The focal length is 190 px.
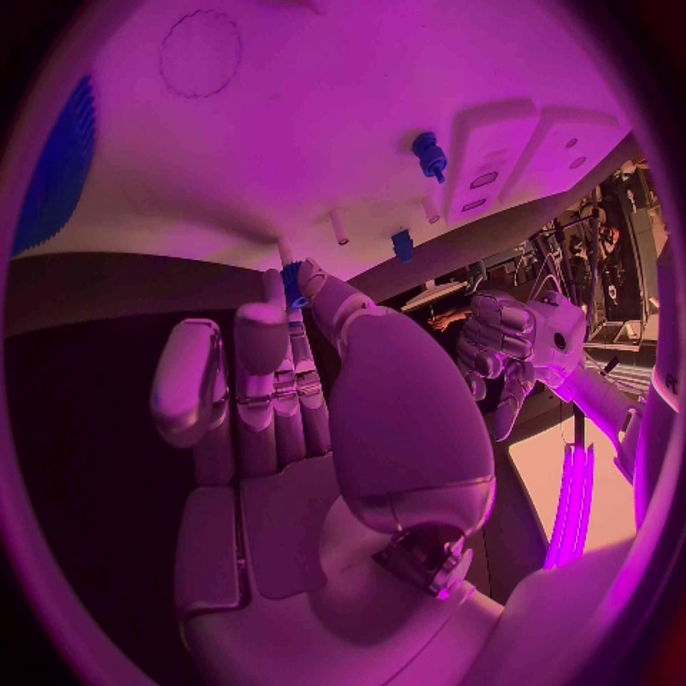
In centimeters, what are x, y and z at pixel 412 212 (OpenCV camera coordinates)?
(6.4, -8.9, 14.3)

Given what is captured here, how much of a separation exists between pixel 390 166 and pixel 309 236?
2.81 inches

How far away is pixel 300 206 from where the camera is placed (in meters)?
0.10

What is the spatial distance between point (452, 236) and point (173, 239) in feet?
0.98

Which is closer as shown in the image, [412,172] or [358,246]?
[412,172]

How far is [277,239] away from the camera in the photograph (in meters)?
0.12

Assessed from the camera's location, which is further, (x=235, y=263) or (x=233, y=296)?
(x=233, y=296)

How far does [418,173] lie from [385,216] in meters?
0.04

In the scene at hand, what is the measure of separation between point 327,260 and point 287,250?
76mm

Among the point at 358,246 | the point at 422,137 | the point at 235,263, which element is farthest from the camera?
the point at 358,246

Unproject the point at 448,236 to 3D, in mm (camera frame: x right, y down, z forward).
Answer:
(150, -116, 223)

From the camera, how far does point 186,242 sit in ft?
0.27

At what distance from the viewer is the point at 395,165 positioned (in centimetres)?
8.9

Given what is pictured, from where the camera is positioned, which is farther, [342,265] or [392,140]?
[342,265]

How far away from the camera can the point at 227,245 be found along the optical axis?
0.10 meters

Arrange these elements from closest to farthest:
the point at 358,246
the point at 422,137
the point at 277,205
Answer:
the point at 422,137, the point at 277,205, the point at 358,246

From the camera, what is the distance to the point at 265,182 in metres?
0.07

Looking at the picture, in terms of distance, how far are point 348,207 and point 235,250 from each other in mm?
80

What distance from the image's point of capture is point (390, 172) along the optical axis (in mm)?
94

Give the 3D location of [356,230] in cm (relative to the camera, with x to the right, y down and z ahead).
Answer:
(1.6, -7.6, 15.2)

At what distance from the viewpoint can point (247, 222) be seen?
9.6 cm

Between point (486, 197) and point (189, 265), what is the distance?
0.807 ft

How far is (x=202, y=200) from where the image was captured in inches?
2.64
